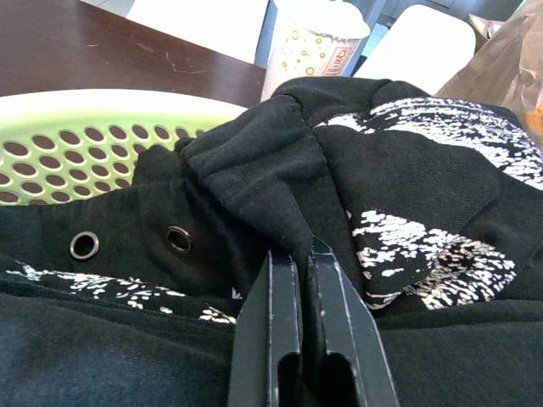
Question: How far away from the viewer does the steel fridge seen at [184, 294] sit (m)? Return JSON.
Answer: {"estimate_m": null}

Question: Give the pixel coordinates of the light green basket. Return JSON.
Answer: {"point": [77, 144]}

